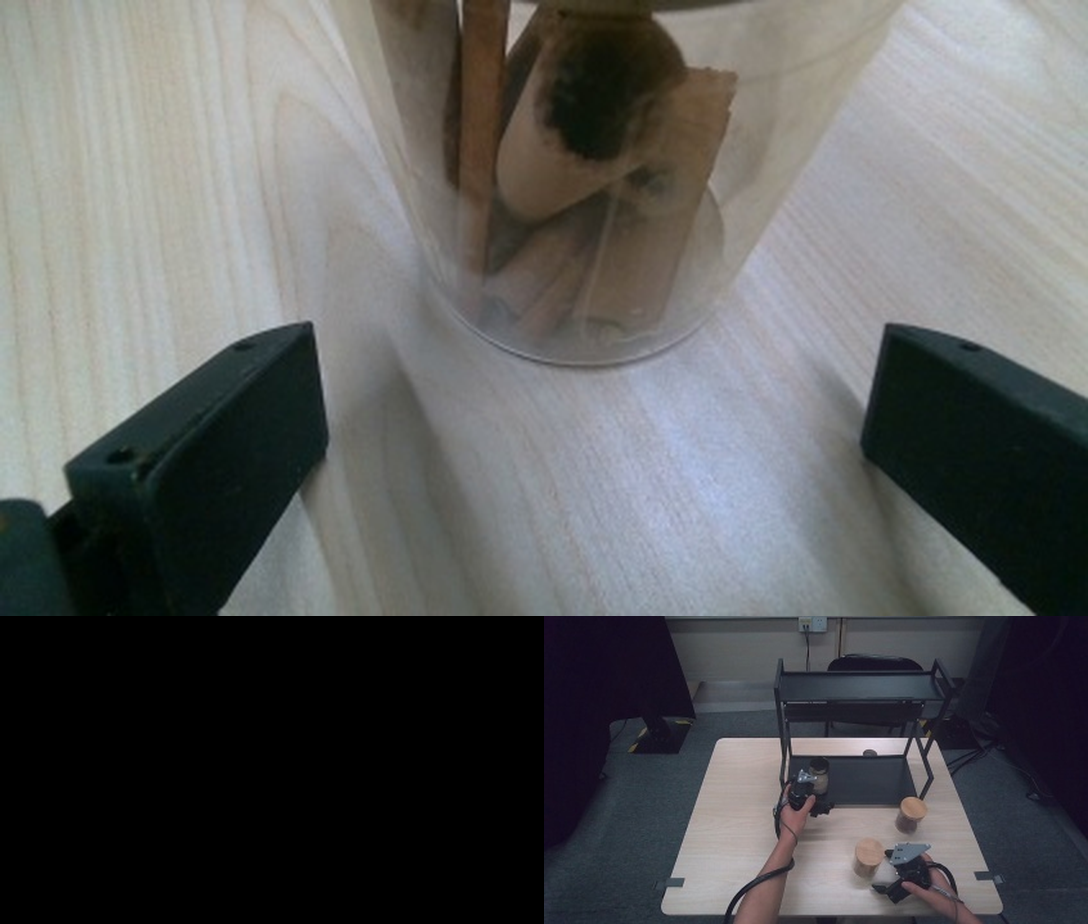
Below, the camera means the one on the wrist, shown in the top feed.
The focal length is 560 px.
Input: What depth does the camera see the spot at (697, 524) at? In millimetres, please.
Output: Approx. 89 millimetres.
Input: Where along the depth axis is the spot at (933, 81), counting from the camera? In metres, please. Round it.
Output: Approx. 0.14 metres.
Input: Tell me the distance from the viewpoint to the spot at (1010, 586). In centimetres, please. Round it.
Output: Approx. 6 centimetres.
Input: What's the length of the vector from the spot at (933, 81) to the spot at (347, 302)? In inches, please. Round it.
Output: Approx. 6 inches.
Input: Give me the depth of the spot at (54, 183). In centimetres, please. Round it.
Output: Approx. 12 centimetres.
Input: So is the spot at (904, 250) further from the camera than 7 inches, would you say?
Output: No.
